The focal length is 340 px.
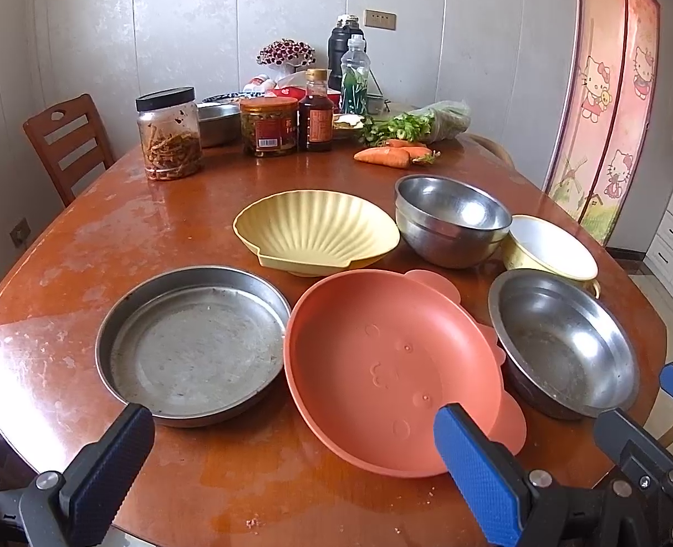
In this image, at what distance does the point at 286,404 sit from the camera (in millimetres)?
194

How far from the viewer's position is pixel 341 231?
34.8 cm

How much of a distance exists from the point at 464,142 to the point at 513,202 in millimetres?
352

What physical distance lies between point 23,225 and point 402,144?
4.382 ft

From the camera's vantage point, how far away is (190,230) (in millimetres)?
346

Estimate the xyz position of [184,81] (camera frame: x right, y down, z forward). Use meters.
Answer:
(-0.545, -0.753, 1.055)

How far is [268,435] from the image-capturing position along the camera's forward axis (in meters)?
0.176

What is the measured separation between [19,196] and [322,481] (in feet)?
4.686

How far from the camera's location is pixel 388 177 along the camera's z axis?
0.505 meters

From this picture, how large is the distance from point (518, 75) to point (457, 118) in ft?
2.985

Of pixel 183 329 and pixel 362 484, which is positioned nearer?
pixel 362 484

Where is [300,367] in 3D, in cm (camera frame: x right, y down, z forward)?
(-2.1, 5.4, 19.2)

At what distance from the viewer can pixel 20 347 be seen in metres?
0.193

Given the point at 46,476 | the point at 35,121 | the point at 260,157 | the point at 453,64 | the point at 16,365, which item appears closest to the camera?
the point at 46,476

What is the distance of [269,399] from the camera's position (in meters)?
0.195

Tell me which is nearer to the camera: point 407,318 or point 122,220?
point 407,318

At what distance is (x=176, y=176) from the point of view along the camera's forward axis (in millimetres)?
465

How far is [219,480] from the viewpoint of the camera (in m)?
0.148

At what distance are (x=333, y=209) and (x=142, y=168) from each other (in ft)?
1.270

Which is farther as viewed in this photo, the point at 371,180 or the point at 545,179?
the point at 545,179

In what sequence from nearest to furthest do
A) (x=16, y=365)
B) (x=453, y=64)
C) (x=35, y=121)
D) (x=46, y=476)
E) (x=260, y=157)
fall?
(x=46, y=476) → (x=16, y=365) → (x=260, y=157) → (x=35, y=121) → (x=453, y=64)

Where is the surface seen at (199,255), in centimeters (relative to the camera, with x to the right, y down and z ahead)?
(-13.1, -1.9, 30.9)

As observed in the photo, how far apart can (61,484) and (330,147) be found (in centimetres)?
60.8
